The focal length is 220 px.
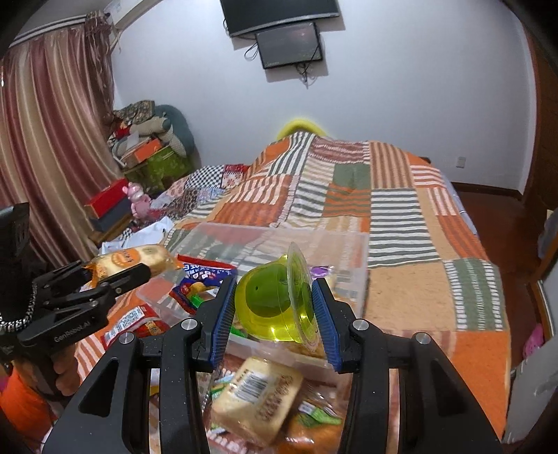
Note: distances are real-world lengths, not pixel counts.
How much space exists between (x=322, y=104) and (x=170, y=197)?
1.119m

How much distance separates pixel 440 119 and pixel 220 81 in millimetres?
1591

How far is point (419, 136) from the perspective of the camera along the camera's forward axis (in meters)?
1.140

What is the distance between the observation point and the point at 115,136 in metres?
1.454

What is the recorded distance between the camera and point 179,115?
1457 millimetres

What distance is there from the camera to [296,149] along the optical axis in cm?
64.2

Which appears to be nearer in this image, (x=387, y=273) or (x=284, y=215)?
(x=387, y=273)

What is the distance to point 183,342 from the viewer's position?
0.215 feet

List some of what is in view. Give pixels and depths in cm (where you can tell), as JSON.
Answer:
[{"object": "box", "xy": [349, 241], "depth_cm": 35.9}, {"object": "green jelly cup", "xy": [274, 309], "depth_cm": 10.4}, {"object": "curtain", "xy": [42, 140]}, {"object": "barcode-labelled cake pack", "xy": [258, 398], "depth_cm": 13.1}]

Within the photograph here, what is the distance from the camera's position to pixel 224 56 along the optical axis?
1.124m

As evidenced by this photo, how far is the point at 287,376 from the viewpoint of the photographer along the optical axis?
15.3 cm

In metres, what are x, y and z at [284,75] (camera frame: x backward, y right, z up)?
(-1.155, 0.076, 1.037)

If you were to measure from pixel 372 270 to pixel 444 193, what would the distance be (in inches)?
13.35

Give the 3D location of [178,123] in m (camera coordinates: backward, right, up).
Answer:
(-1.460, -0.764, 0.876)

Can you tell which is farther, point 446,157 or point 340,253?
point 446,157

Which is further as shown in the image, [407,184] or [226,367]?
[407,184]

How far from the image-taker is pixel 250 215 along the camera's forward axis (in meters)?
0.509

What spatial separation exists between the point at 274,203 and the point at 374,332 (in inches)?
18.66
